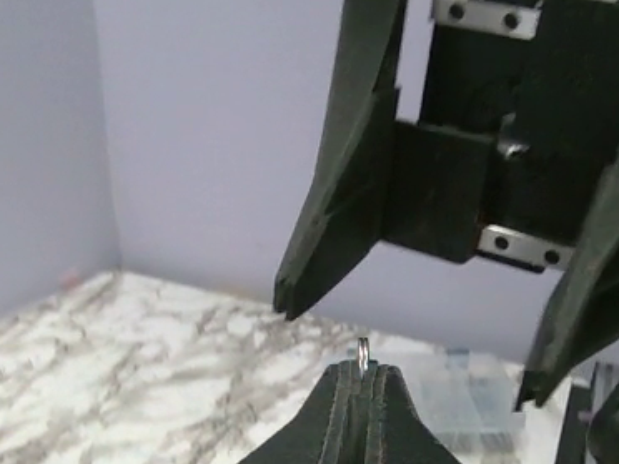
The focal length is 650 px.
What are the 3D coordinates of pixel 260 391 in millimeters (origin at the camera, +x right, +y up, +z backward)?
(-55, -182, -739)

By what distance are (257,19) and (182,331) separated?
412mm

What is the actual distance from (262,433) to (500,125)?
1.663 ft

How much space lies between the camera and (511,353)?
2.742 feet

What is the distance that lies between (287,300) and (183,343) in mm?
672

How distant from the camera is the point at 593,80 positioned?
211 mm

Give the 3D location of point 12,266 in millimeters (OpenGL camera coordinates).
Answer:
(-387, -49, -910)

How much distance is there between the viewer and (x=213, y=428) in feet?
2.210

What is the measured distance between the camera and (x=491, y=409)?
26.36 inches

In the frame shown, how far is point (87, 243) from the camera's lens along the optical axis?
102.4 cm

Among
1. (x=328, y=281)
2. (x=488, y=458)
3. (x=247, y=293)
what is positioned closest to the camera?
(x=328, y=281)

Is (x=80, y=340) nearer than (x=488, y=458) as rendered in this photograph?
No

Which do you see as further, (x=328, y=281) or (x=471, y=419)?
(x=471, y=419)

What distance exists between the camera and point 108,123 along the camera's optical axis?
1023mm

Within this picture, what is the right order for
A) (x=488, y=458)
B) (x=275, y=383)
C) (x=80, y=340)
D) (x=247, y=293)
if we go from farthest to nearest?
(x=247, y=293)
(x=80, y=340)
(x=275, y=383)
(x=488, y=458)

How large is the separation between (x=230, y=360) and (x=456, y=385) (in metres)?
0.277

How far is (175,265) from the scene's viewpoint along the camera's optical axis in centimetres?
105.0

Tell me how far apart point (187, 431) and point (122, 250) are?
48.7 cm

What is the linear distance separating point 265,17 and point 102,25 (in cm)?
25.1

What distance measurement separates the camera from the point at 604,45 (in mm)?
207

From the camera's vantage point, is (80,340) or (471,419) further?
(80,340)

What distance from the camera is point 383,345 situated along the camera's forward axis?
852mm

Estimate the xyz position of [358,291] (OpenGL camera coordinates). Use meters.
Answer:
(0.069, -0.084, -0.908)
